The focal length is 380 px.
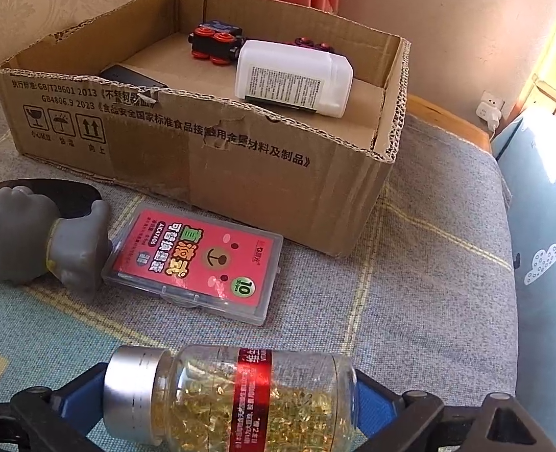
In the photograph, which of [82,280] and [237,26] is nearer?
[82,280]

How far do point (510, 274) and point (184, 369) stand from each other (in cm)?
25.3

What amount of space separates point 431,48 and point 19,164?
4.186 feet

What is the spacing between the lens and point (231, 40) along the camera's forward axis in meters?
0.325

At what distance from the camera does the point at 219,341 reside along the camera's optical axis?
7.00 inches

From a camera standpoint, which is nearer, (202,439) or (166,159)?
(202,439)

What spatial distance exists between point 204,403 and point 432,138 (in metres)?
0.336

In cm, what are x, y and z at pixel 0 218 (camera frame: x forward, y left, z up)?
(14.4, 12.8, 0.8)

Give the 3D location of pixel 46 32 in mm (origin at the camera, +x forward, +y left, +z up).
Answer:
(407, 303, 285)

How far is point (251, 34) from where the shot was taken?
14.76 inches

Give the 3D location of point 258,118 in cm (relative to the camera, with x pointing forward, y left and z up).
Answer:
(16.8, 0.8, 4.9)

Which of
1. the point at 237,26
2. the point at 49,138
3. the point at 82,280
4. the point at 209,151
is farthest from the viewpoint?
the point at 237,26

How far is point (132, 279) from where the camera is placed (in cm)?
18.1

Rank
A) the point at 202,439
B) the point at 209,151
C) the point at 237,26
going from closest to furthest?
the point at 202,439
the point at 209,151
the point at 237,26

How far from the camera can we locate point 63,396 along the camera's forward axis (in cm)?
8.4

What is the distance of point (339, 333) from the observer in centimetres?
19.3

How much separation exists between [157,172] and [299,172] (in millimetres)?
86

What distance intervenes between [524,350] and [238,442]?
705 mm

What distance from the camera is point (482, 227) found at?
0.280 meters

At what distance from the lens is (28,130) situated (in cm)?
21.6

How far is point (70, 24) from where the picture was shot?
446 millimetres

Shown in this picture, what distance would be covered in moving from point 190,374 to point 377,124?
0.261 meters

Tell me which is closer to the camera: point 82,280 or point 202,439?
point 202,439
